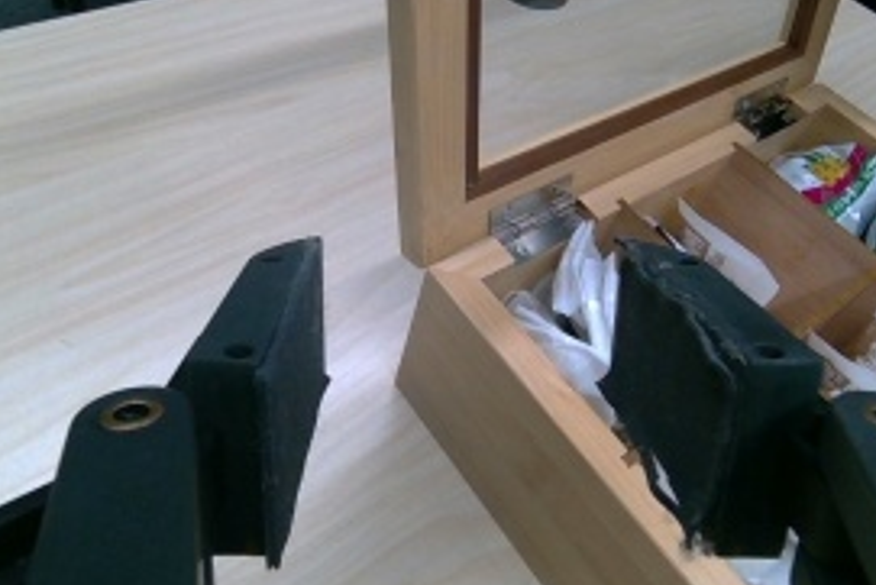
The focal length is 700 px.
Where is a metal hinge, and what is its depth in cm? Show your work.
Pixel: (534, 221)
Edges: (524, 194), (550, 246)
Apparent size = sqrt((550 - 524)**2 + (246 - 194)**2) = 58 px
Actual size ~ 2.0 cm
Distance from the camera = focal length * actual size / apparent size = 700 * 2.0 / 58 = 24.1 cm
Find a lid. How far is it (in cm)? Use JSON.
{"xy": [596, 17], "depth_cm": 22.5}
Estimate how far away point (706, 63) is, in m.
0.28
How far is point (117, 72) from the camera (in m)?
0.37
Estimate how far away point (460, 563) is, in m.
0.24
